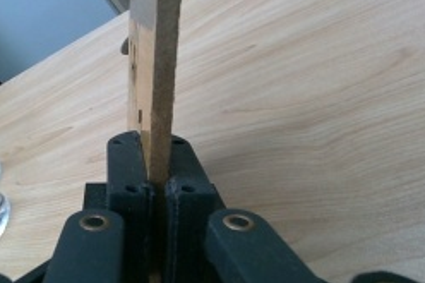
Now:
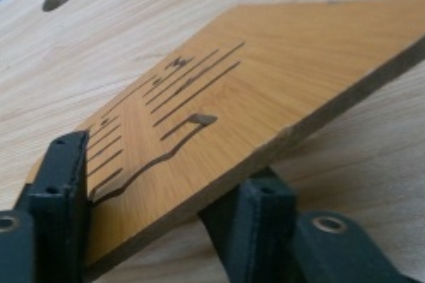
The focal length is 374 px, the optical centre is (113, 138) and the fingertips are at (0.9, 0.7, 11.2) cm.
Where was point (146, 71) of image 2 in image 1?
[235, 125]
